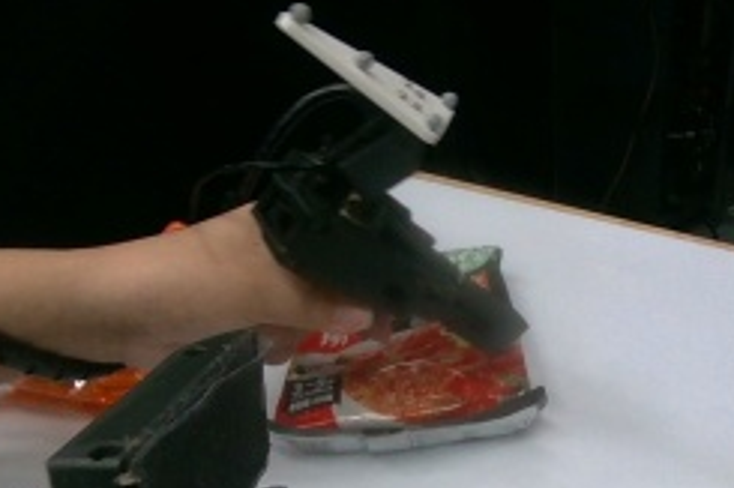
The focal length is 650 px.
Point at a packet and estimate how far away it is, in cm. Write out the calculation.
Position in the image: (405, 390)
Endpoints: (280, 401), (526, 370)
Size in the image = √((526 - 280)² + (401 - 370)²) = 248 px
Actual size ≈ 13.5 cm
Distance from the camera = focal length · actual size / size in the image = 650 · 13.5 / 248 = 35.4 cm
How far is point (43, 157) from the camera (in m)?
1.086
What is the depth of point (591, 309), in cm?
46.1
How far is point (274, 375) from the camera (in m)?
0.435
